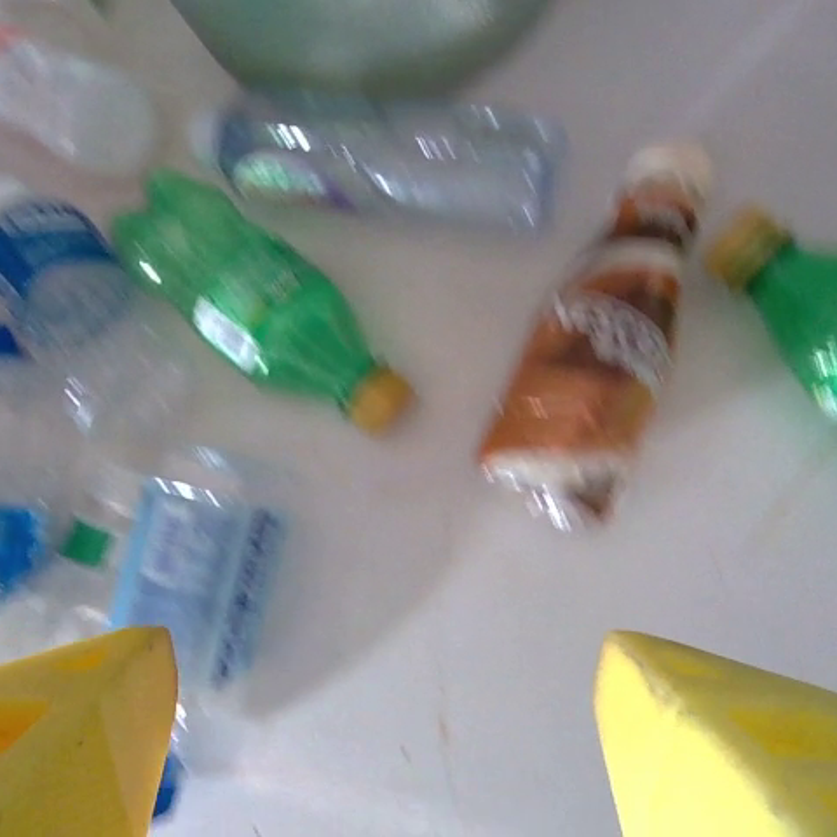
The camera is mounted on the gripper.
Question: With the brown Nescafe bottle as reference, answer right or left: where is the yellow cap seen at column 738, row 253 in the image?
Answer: right

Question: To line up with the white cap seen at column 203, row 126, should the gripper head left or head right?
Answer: left

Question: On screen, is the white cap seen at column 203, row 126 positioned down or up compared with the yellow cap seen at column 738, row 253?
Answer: up

